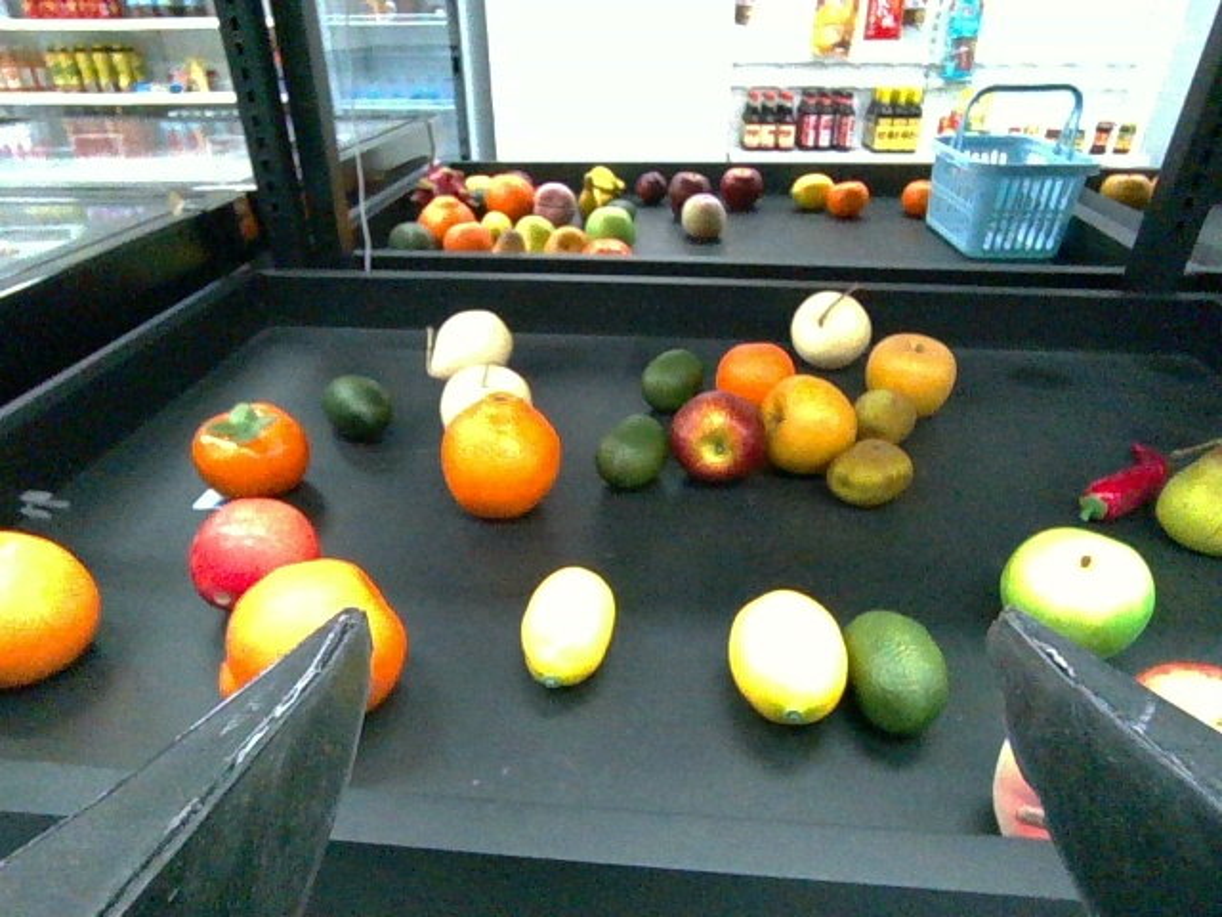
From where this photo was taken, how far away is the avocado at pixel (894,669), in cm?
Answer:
It's roughly 43.9 cm from the lens.
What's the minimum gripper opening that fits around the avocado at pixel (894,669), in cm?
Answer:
5.6 cm or so.
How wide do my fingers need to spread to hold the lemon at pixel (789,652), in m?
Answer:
About 0.070 m across.
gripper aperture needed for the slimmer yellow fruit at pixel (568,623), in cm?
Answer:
5.9 cm wide.
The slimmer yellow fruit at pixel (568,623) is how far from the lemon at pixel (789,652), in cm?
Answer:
My estimate is 13.6 cm.
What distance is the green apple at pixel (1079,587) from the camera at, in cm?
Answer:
The green apple at pixel (1079,587) sits about 46.9 cm away.
